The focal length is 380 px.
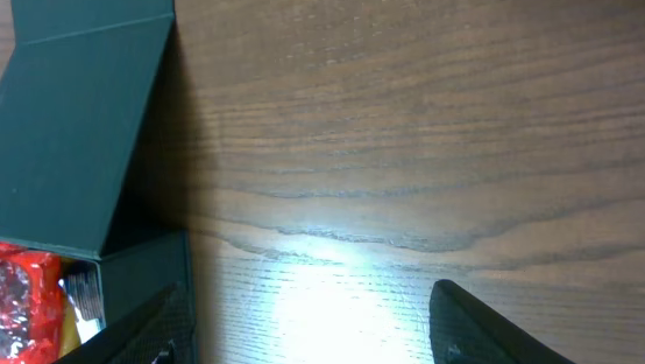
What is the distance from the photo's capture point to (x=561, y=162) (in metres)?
0.20

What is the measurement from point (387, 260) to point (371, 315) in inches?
1.60

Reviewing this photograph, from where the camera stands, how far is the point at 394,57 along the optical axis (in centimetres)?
22.7

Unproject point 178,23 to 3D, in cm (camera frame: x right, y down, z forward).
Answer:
(-11.0, -12.1, 28.0)

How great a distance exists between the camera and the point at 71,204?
9.88 inches

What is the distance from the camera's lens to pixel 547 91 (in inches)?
7.95

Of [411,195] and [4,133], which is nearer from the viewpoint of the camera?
[411,195]

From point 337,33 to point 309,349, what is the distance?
22.1 cm

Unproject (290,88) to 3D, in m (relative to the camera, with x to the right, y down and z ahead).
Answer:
(-0.022, -0.064, 0.254)

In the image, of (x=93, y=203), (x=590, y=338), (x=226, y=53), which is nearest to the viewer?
(x=590, y=338)

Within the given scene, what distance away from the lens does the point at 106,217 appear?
236 mm

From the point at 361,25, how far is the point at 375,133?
0.220 ft

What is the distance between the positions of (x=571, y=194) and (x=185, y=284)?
273 mm

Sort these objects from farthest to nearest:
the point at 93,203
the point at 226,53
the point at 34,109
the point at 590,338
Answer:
1. the point at 34,109
2. the point at 226,53
3. the point at 93,203
4. the point at 590,338

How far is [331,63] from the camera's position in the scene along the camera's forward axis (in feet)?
0.79

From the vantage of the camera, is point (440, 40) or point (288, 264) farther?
point (288, 264)

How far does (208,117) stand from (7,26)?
262mm

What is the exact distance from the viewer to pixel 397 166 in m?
0.24

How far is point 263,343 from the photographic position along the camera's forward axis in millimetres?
293

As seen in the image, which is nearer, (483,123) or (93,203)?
(483,123)

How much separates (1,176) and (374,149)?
0.965ft

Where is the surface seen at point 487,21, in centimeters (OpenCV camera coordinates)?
(9.0, -8.7, 20.7)

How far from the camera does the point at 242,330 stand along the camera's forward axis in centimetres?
29.9
